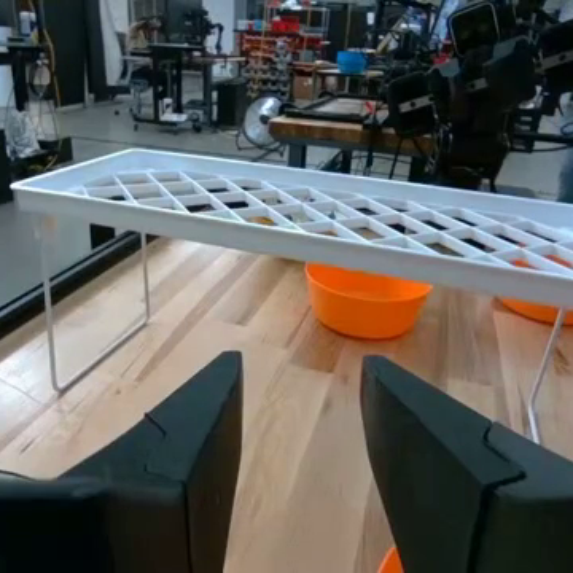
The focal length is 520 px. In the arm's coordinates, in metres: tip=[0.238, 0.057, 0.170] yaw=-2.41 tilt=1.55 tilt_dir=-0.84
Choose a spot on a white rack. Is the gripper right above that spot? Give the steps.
White rack: pixel (527, 249)
Going straight down, the gripper lands: below the image
Offset right in the image ≈ 0.134 m
Offset up in the image ≈ 0.176 m
Image right, in the arm's axes = (cos(yaw), sin(yaw)) = (cos(-2.41), sin(-2.41)) = (-0.744, -0.668)
Image up, in the arm's axes = (-sin(yaw), cos(yaw)) = (0.668, -0.744)
Move = offset right * image right + offset up * image up = 0.134 * (-0.744, -0.668) + 0.176 * (0.668, -0.744) = (0.018, -0.220) m
Goal = tip + move = (0.238, 0.057) + (0.018, -0.220) = (0.256, -0.163) m
Distance to move = sqrt(0.018^2 + (-0.220)^2) = 0.221 m
Lined up (within 0.02 m)? 0.221 >= 0.02, so no
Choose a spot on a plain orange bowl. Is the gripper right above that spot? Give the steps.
Plain orange bowl: pixel (365, 303)
Going straight down, the gripper lands: below the image
Offset right in the image ≈ 0.078 m
Offset up in the image ≈ 0.313 m
Image right, in the arm's axes = (cos(yaw), sin(yaw)) = (cos(-2.41), sin(-2.41)) = (-0.744, -0.668)
Image up, in the arm's axes = (-sin(yaw), cos(yaw)) = (0.668, -0.744)
Move = offset right * image right + offset up * image up = 0.078 * (-0.744, -0.668) + 0.313 * (0.668, -0.744) = (0.151, -0.285) m
Goal = tip + move = (0.238, 0.057) + (0.151, -0.285) = (0.389, -0.228) m
Distance to move = sqrt(0.151^2 + (-0.285)^2) = 0.323 m
Lined up (within 0.02 m)? 0.323 >= 0.02, so no
